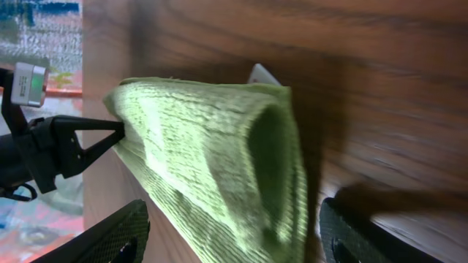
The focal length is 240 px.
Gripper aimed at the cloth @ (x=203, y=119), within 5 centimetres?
Yes.
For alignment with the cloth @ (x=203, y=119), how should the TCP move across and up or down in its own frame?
1.2 centimetres left, 3.3 centimetres up.
